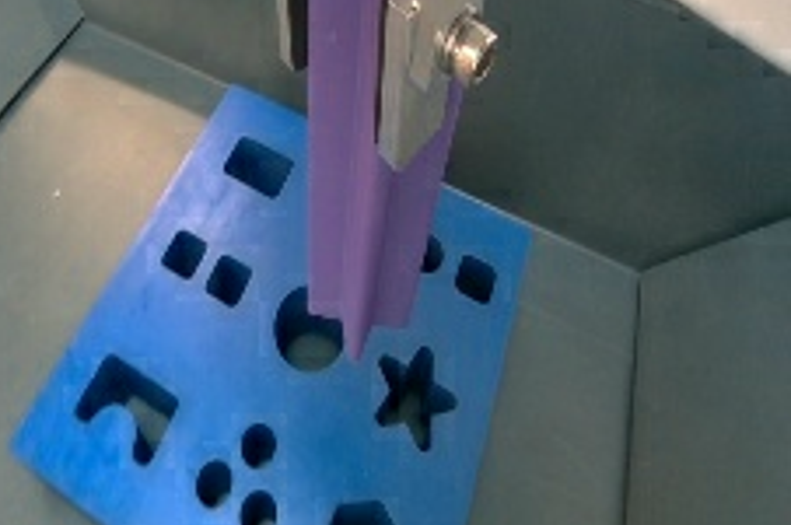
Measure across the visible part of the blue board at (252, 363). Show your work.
Actual size ≈ 22.7 cm
Endpoints: (105, 290), (475, 474)
Apparent size = √((475 - 105)² + (474 - 290)²) = 413 px
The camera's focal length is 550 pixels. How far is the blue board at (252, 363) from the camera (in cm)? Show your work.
Depth = focal length × actual size / apparent size = 550 × 22.7 / 413 = 30.2 cm
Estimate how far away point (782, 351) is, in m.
0.297
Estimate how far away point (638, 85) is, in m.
0.339
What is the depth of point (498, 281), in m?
0.340
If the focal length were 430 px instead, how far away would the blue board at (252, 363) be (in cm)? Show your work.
Depth = focal length × actual size / apparent size = 430 × 22.7 / 413 = 23.6 cm
